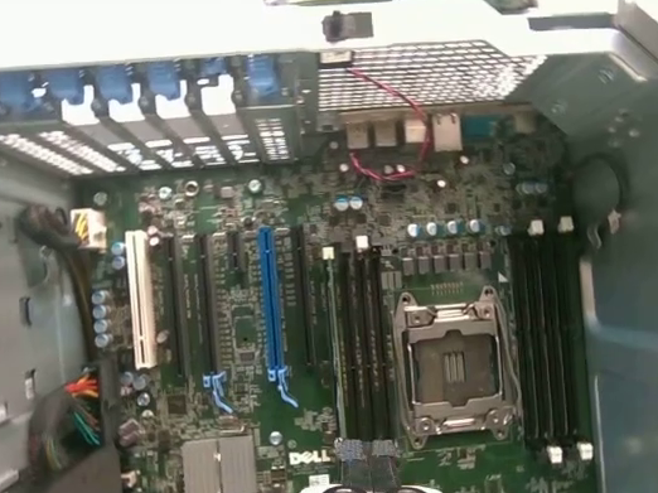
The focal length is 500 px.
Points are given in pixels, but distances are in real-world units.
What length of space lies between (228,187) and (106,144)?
0.084 metres

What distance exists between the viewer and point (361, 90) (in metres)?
0.274

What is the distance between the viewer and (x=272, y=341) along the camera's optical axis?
0.319 metres

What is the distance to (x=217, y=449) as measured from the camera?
316 mm

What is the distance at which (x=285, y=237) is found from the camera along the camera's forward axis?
33.3 cm

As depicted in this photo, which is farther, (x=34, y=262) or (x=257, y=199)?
(x=257, y=199)

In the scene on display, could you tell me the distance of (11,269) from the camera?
0.259 metres

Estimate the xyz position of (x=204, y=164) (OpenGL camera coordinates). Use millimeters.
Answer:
(-80, 53, -327)

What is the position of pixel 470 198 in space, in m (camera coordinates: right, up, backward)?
(0.097, 0.033, -0.339)

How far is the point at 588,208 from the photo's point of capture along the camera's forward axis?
32.2cm

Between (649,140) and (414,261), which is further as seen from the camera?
(414,261)

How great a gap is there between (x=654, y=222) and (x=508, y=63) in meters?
0.116

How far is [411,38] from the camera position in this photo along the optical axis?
0.188 m

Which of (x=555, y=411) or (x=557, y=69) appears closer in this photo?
(x=557, y=69)

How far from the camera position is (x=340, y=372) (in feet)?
1.059

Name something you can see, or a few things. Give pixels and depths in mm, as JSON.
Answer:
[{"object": "empty processor socket", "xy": [451, 367], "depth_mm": 328}]

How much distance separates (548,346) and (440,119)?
0.168 m

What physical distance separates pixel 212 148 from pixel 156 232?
71 mm
